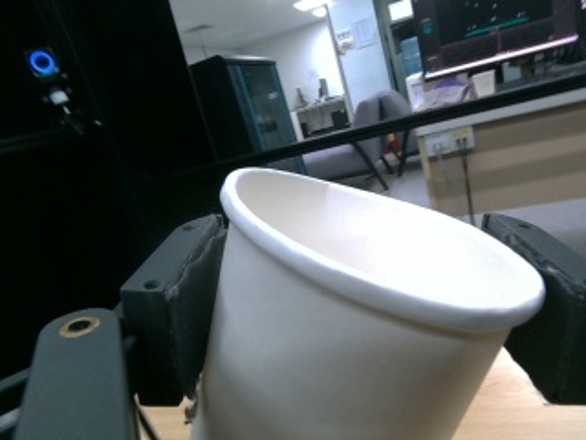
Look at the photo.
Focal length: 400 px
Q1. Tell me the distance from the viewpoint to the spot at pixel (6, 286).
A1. 1.1 metres

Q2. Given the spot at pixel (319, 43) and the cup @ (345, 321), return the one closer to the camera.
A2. the cup @ (345, 321)

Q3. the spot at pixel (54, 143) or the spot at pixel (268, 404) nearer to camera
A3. the spot at pixel (268, 404)

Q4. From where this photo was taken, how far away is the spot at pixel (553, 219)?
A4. 2.0 metres

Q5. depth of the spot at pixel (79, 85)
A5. 1.2 metres

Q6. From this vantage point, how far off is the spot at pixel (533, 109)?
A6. 1.3 metres

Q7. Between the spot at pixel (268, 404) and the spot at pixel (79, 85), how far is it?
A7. 1.4 metres

